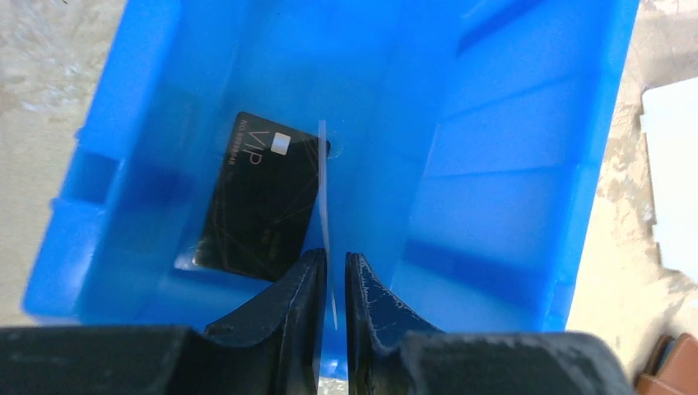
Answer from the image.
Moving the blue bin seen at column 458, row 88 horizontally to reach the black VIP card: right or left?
left
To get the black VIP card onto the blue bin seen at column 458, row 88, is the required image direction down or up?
up
